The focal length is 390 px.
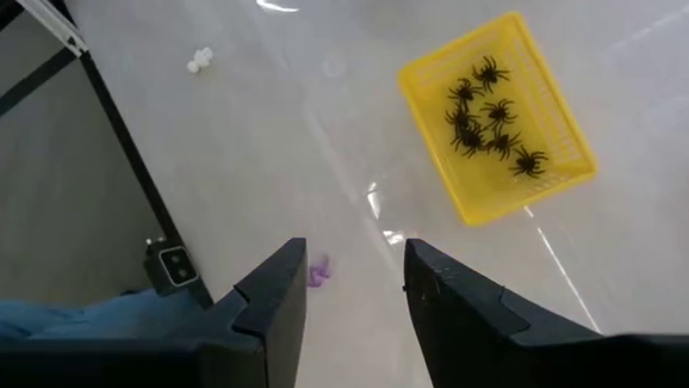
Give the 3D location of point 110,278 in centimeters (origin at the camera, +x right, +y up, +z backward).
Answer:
(-89.3, -32.2, -142.8)

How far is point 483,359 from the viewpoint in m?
0.068

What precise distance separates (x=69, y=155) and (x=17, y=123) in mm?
293

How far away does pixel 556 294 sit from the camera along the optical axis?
0.373m

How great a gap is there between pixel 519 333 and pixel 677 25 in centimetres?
43.1

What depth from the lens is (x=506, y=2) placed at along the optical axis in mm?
382

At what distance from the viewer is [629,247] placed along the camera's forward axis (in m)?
0.360

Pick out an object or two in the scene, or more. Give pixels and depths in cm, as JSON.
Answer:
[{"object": "purple trinket", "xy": [321, 269], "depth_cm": 41.8}, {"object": "yellow basket", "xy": [497, 115], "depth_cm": 37.9}]

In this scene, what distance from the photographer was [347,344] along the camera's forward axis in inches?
16.30

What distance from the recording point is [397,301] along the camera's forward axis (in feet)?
1.323

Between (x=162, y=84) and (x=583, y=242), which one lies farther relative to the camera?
(x=162, y=84)

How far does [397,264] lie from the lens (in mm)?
403

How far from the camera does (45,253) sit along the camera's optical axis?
149.7cm

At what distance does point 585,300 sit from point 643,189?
0.113 metres

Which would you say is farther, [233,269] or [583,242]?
[233,269]

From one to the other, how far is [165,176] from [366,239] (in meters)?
0.256

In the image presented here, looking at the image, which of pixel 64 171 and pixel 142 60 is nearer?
pixel 142 60

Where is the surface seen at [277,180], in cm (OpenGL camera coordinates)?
(-7.6, 1.5, -43.1)
